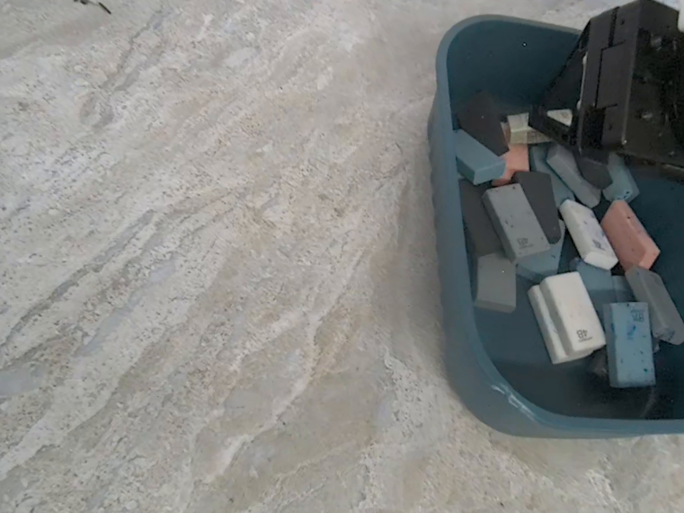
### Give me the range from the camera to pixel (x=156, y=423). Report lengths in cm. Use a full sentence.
Measured from the camera, pixel (x=156, y=423) is 29.9 centimeters away.

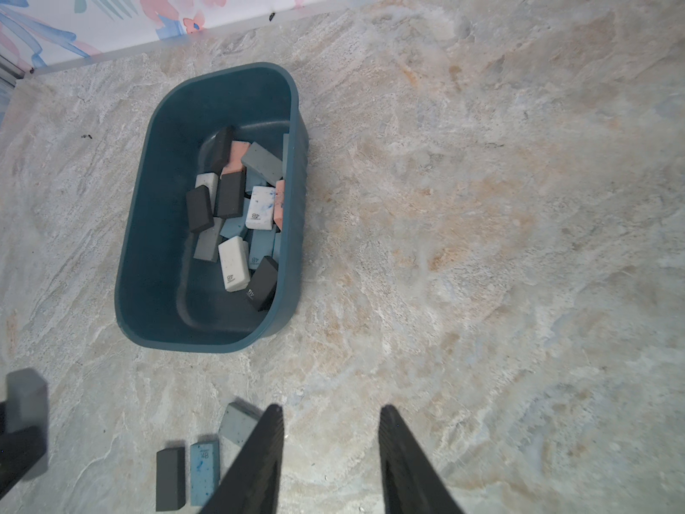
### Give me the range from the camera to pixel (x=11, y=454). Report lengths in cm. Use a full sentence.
Measured from the camera, pixel (x=11, y=454) is 12.4 centimeters away.

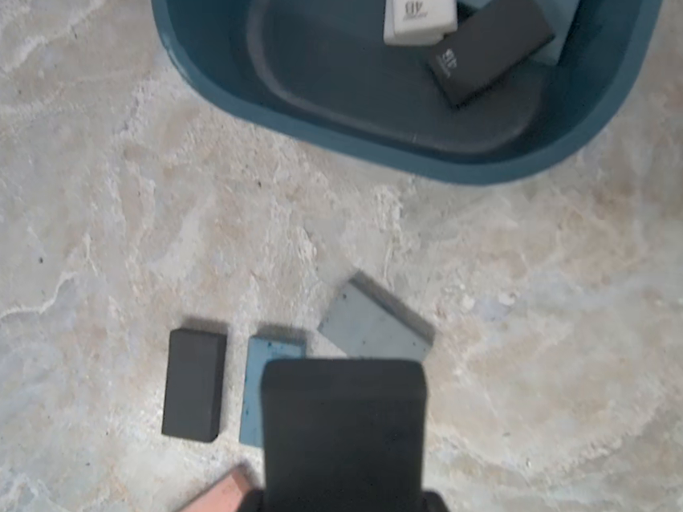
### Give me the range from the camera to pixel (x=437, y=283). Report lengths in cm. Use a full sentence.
Measured from the camera, pixel (x=437, y=283) is 23.4 centimeters away.

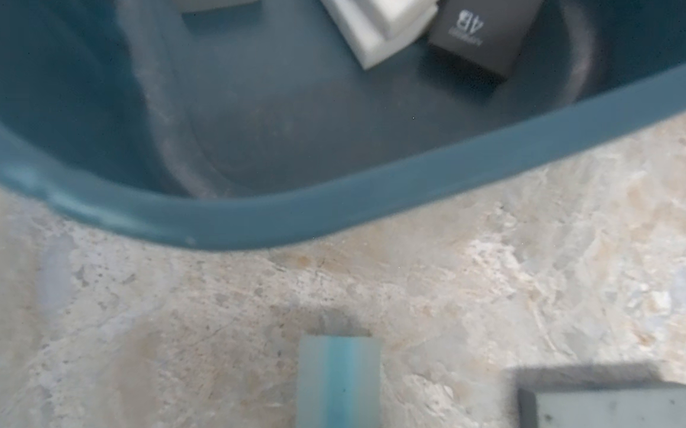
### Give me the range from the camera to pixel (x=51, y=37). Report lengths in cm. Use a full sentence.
Measured from the camera, pixel (x=51, y=37) is 8.6 centimeters away.

